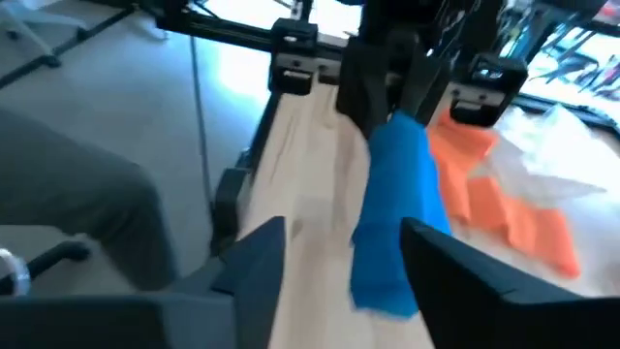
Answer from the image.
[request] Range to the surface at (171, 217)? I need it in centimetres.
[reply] Around 117.3 centimetres
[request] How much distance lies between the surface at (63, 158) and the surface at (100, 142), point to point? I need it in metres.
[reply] Around 1.079 metres
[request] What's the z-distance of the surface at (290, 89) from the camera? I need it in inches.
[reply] Around 10.0 inches
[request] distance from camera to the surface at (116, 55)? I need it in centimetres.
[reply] Around 190.1 centimetres
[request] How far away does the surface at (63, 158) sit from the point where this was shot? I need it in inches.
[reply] Around 18.3 inches
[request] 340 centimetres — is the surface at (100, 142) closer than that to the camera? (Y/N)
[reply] Y
